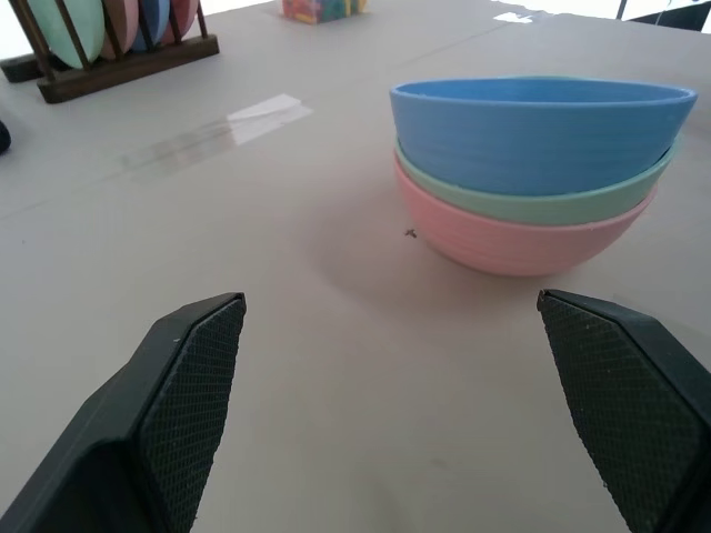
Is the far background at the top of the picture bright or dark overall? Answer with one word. Bright
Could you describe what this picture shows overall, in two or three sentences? A stack of pastel bowls sits on a pale grey surface, with two dark textured gripper fingers in the foreground. Further back there is a dark rack holding colourful round pieces that look like plates, and a small multicoloured object near the top edge.
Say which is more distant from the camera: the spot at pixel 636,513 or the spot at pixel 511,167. the spot at pixel 511,167
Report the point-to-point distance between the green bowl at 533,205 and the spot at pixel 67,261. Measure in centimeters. approx. 25.2 centimetres
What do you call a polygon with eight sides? An octagon
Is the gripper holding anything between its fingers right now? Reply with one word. No
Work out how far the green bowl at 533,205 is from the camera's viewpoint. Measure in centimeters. approx. 17.9 centimetres
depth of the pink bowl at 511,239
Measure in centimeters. approx. 19.3 centimetres
